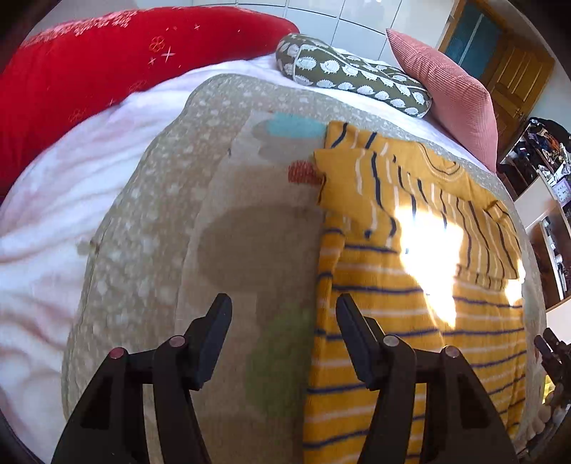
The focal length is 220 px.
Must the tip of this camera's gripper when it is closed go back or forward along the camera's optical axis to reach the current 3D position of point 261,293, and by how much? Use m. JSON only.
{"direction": "forward", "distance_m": 0.032}

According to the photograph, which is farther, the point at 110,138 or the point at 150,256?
the point at 110,138

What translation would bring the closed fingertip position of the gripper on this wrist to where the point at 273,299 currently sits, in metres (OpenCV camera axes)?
(-0.007, 0.010, 0.032)

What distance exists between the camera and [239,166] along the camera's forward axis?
0.729ft

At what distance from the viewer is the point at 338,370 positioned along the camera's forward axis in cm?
13.4

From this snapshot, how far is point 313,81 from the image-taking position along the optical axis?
1.201ft

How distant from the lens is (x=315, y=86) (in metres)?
0.383

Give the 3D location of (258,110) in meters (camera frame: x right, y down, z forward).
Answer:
(-0.038, -0.192, 0.284)

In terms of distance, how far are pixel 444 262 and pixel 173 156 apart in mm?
328

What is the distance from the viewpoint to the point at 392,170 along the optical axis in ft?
0.712

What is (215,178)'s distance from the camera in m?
0.207

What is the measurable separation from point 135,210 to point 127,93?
1.017ft

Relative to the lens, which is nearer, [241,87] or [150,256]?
[150,256]

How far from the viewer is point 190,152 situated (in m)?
0.218

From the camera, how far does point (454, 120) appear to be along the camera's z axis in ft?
1.209

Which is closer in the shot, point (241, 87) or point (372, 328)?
point (372, 328)

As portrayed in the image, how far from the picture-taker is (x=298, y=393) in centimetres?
12.8

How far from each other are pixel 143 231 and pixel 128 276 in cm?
4.2

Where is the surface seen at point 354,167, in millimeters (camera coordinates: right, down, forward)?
(68, -70, 197)

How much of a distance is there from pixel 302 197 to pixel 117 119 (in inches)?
13.70

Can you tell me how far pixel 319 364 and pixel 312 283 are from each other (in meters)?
0.066

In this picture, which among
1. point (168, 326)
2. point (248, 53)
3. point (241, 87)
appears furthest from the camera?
point (248, 53)

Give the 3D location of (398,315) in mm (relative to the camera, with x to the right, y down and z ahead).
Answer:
(99, 64, 163)

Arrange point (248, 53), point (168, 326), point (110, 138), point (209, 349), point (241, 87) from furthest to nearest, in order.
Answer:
point (248, 53) → point (241, 87) → point (110, 138) → point (168, 326) → point (209, 349)

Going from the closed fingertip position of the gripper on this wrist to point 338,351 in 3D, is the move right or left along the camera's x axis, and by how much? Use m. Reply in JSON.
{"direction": "right", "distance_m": 0.040}

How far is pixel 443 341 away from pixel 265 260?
0.186 metres

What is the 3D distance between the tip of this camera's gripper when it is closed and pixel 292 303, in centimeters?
3.6
